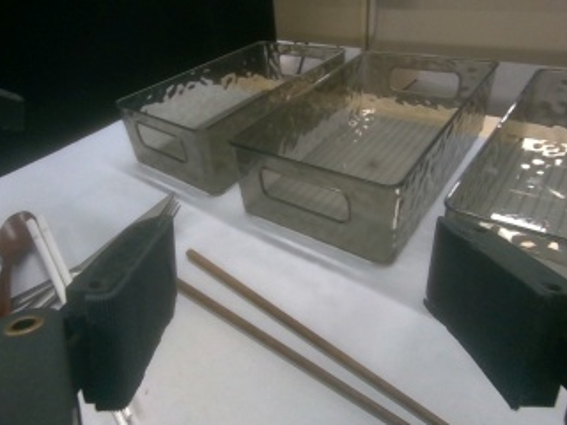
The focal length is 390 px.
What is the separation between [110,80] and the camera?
70.9cm

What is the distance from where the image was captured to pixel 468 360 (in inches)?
9.34

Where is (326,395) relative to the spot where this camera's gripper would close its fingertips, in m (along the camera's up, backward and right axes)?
(-0.102, -0.116, 0.022)

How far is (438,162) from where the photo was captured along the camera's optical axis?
0.320 meters

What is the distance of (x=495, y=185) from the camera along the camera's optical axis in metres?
0.357

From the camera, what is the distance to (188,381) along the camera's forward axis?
24.3 cm

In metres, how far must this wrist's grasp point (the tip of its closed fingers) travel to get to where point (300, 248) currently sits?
0.216

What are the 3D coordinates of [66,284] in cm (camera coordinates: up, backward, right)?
(-6.0, -31.5, -18.3)

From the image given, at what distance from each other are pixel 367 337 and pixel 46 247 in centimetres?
30.6

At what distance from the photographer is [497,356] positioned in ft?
0.248

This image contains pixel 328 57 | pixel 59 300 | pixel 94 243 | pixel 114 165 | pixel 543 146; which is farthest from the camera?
pixel 328 57

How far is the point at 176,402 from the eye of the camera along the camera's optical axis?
0.233 metres

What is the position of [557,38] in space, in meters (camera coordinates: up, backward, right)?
(0.285, -0.643, 0.445)

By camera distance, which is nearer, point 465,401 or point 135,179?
point 465,401

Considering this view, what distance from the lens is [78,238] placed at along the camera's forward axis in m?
0.371

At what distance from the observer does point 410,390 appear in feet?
0.743

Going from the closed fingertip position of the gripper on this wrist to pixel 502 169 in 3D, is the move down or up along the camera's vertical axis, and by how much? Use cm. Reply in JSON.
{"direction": "up", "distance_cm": 4.8}

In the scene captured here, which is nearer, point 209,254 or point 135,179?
point 209,254

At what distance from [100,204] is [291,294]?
0.822 ft

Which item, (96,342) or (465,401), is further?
(465,401)

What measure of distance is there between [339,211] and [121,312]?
0.999ft

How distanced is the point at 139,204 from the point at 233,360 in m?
0.223

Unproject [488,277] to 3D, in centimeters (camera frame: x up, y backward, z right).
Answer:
(-1.3, -7.6, 4.0)

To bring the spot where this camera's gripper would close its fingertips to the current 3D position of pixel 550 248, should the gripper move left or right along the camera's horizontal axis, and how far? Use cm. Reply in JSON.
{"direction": "right", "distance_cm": 13.5}

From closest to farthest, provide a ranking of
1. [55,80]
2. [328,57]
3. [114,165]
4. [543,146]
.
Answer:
1. [543,146]
2. [114,165]
3. [328,57]
4. [55,80]

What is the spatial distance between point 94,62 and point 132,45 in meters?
0.086

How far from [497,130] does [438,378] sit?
189 mm
